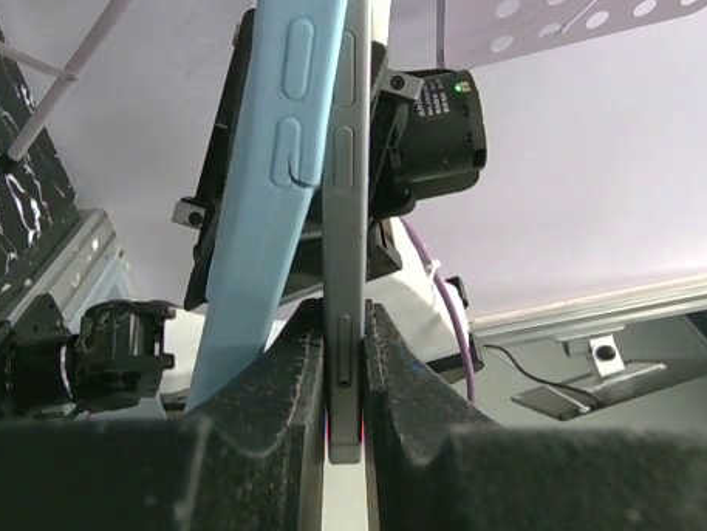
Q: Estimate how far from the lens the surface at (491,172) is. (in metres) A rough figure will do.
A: 0.78 metres
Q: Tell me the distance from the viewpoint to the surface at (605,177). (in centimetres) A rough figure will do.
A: 79 centimetres
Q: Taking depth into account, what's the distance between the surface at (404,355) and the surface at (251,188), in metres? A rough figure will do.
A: 0.04 metres
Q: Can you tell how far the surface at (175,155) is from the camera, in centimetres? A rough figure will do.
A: 75 centimetres
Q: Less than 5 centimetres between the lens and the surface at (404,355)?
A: no
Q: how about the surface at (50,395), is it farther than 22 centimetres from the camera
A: yes
